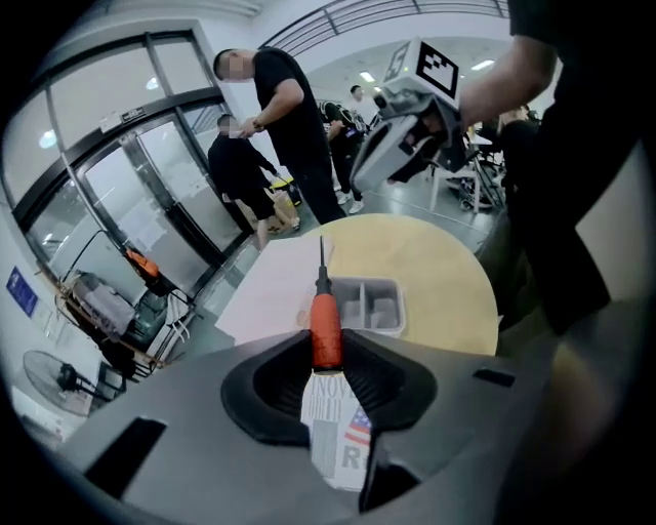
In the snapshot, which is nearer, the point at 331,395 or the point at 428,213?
the point at 331,395

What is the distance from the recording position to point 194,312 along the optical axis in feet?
4.960

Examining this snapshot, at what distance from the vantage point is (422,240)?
346mm

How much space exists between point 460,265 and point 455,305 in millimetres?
96

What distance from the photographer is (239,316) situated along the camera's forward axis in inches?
13.02

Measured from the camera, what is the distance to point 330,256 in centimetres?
42.4

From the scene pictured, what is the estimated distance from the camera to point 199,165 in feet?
5.740

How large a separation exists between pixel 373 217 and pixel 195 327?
221.4 cm

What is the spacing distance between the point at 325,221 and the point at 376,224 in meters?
0.594

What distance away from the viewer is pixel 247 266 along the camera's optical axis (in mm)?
2026

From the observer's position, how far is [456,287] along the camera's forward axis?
240mm

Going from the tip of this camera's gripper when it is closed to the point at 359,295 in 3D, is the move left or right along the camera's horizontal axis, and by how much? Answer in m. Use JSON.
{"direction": "right", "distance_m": 0.056}

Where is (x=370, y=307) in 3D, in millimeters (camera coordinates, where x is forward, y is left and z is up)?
(276, -84, -94)

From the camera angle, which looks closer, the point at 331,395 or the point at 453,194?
the point at 331,395

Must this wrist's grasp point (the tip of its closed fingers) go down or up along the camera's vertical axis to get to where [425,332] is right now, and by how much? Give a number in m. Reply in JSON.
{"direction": "down", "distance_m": 0.073}

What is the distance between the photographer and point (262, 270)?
0.425 meters

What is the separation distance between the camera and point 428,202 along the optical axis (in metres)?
1.614

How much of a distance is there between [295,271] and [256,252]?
6.753 feet

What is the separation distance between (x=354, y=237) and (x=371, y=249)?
7.8cm

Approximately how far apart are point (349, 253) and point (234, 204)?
258.3 cm

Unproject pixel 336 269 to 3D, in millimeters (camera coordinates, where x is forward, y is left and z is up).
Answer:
(387, -28, -30)

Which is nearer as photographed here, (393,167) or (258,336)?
(393,167)

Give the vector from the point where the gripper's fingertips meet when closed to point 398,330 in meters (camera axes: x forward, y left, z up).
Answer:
(0.075, -0.089, -0.045)

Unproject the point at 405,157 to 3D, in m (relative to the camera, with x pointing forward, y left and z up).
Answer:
(0.140, -0.087, 0.109)

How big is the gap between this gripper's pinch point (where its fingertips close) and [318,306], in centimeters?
2.2

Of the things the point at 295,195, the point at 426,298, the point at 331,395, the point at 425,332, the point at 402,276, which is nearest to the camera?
the point at 331,395

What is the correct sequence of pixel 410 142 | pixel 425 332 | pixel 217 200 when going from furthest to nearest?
pixel 217 200
pixel 425 332
pixel 410 142
